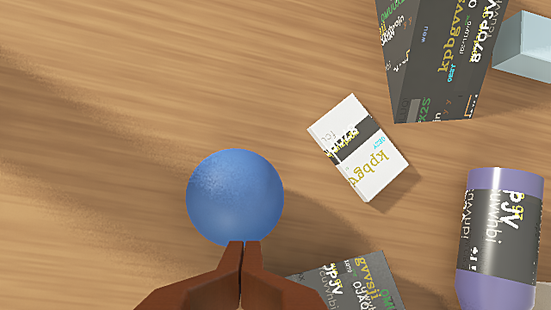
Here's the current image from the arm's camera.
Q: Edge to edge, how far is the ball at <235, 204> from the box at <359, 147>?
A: 4.6 centimeters.
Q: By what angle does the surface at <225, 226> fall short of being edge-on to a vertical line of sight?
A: 52 deg.
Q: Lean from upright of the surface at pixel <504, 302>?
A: 59 deg.
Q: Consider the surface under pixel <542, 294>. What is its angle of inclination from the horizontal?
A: 90 deg.
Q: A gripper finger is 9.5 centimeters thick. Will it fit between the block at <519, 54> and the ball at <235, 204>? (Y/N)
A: Y.
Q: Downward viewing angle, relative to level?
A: 75 deg.
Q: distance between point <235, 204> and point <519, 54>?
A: 24.4 centimeters.
